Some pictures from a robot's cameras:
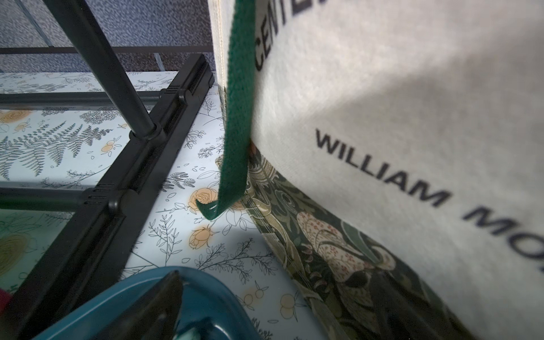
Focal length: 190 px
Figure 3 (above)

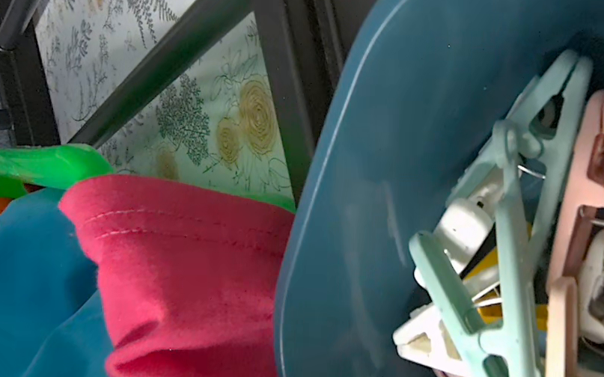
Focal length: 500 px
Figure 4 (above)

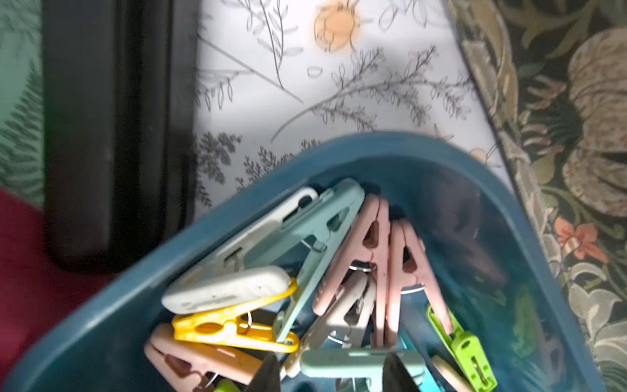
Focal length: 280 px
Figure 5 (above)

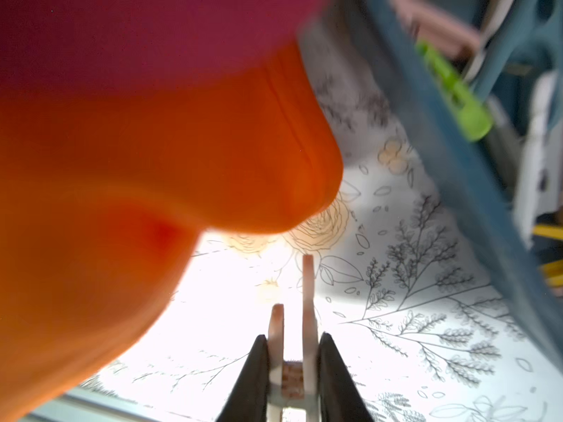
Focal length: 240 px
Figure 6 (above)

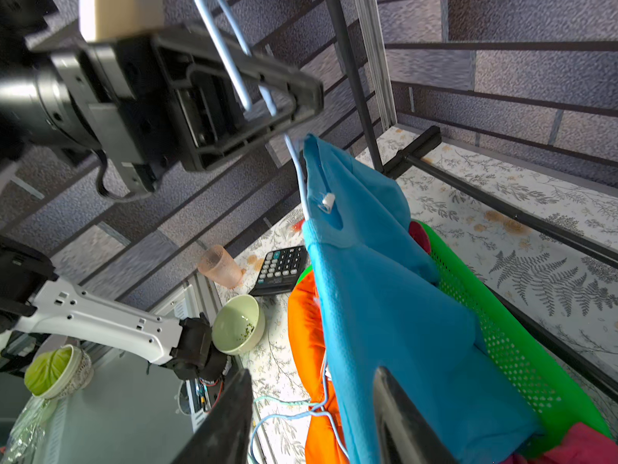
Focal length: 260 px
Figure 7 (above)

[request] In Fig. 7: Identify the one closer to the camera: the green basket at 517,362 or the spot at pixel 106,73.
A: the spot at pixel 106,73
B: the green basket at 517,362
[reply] A
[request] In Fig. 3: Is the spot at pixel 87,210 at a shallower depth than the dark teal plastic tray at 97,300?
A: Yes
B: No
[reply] B
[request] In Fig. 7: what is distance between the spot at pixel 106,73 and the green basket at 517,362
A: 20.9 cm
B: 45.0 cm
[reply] B
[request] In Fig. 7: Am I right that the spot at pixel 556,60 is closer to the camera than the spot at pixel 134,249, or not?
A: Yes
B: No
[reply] A
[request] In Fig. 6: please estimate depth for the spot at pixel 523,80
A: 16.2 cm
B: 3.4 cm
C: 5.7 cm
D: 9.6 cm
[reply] D
